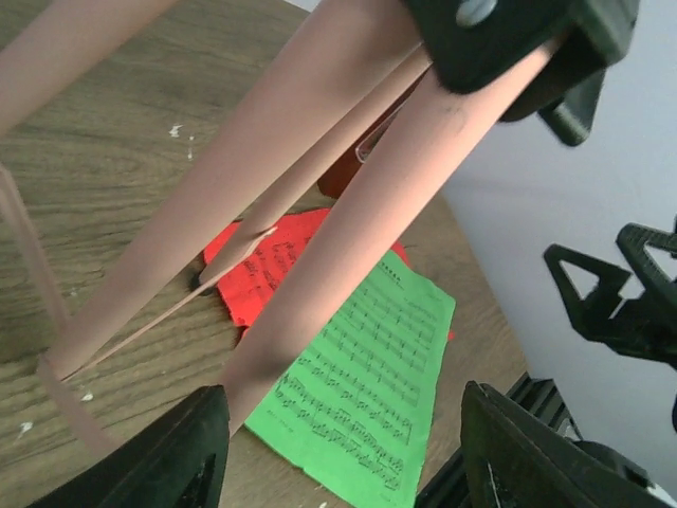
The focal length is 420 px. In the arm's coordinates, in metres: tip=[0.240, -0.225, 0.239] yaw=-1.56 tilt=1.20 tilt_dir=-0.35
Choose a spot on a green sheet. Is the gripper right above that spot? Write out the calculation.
Green sheet: pixel (346, 415)
Going straight down, the gripper lands at: (81, 495)
Gap right in the image ≈ 0.199 m
Gap up in the image ≈ 0.078 m
Image right, in the arm's axes = (cos(yaw), sin(yaw)) = (cos(-1.56), sin(-1.56)) = (0.011, -1.000)
Image up, in the arm's axes = (-sin(yaw), cos(yaw)) = (1.000, 0.011)
Move = gap right · image right + gap up · image up = 0.199 · (0.011, -1.000) + 0.078 · (1.000, 0.011) = (0.080, -0.198) m
Goal = tip + move = (0.240, -0.225) + (0.080, -0.198) = (0.320, -0.423) m
Distance to move = √(0.080² + (-0.198)²) = 0.214 m
Lined up (within 0.02 m)? 0.214 ≥ 0.02, so no
